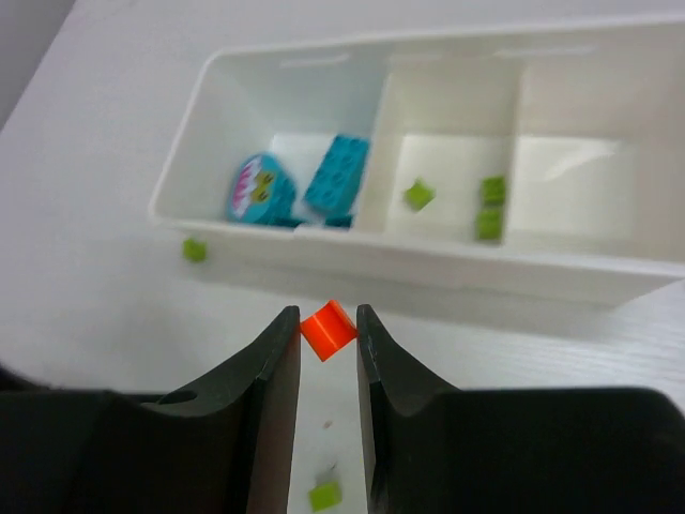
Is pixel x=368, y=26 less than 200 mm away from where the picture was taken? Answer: No
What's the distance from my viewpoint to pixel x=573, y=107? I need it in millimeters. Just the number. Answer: 277
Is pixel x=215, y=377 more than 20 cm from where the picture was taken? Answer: No
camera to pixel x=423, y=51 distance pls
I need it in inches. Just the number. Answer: 10.4
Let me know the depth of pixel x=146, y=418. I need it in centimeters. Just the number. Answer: 4.1
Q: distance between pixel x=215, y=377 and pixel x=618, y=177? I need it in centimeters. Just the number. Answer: 29.8
